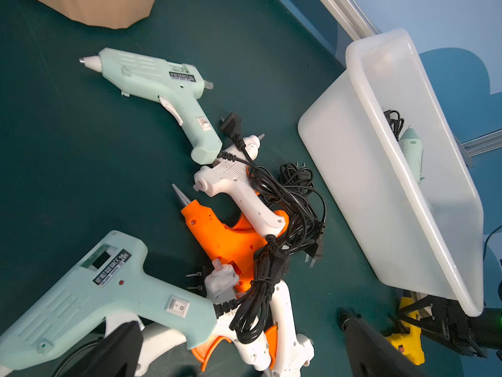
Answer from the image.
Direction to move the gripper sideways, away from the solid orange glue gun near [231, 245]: right.
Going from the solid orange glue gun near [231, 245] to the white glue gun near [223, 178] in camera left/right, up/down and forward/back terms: 9mm left, 63mm up and 7mm forward.
